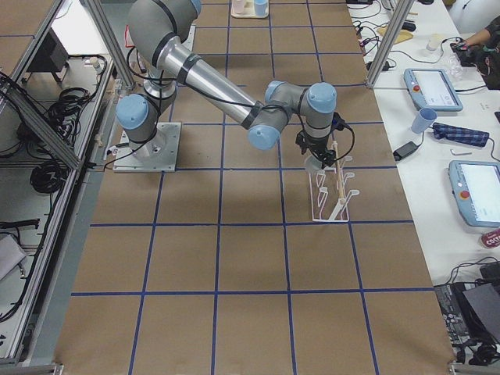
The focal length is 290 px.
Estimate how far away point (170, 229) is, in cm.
105.5
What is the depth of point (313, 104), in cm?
75.3
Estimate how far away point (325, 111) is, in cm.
76.2
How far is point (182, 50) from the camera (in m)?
0.700
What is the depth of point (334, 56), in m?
1.516
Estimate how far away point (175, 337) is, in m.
0.885
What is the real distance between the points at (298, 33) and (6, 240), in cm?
205.4
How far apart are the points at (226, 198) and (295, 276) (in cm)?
38.0
